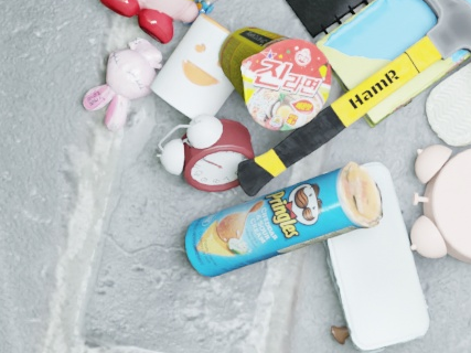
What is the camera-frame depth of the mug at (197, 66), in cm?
116.5
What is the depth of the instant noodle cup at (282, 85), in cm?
109.4
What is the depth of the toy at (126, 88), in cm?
118.1
